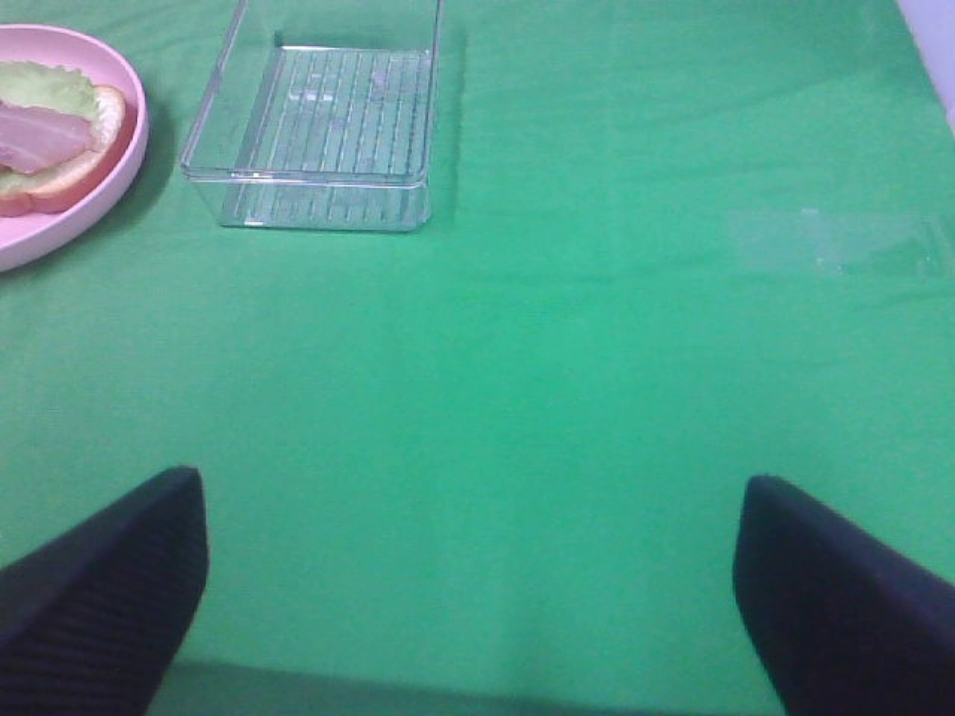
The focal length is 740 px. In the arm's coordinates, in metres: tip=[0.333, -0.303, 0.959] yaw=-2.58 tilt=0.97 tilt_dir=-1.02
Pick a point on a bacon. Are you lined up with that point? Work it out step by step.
Bacon: at (41, 137)
Spot straight below the gripper: (450, 714)
Gap right in the image ~ -0.239 m
Gap up in the image ~ 0.294 m
Image right, in the arm's axes = (cos(yaw), sin(yaw)) = (cos(-2.58), sin(-2.58)) = (-0.846, -0.533)
Image up, in the arm's axes = (-sin(yaw), cos(yaw)) = (0.533, -0.846)
Move = gap right * image right + gap up * image up = -0.239 * (-0.846, -0.533) + 0.294 * (0.533, -0.846) = (0.359, -0.121) m
Target = tip + move = (0.333, -0.303) + (0.359, -0.121) = (0.692, -0.424) m
Length of the move = sqrt(0.359**2 + (-0.121)**2) = 0.379 m
Lined up (within 0.02 m)? 0.379 >= 0.02, so no
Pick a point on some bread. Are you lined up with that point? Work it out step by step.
Bread: at (51, 190)
Spot straight below the gripper: (450, 714)
Gap right in the image ~ -0.225 m
Gap up in the image ~ 0.260 m
Image right, in the arm's axes = (cos(yaw), sin(yaw)) = (cos(-2.58), sin(-2.58)) = (-0.846, -0.533)
Image up, in the arm's axes = (-sin(yaw), cos(yaw)) = (0.533, -0.846)
Move = gap right * image right + gap up * image up = -0.225 * (-0.846, -0.533) + 0.260 * (0.533, -0.846) = (0.329, -0.100) m
Target = tip + move = (0.333, -0.303) + (0.329, -0.100) = (0.662, -0.403) m
Length of the move = sqrt(0.329**2 + (-0.100)**2) = 0.344 m
Lined up (within 0.02 m)? 0.344 >= 0.02, so no
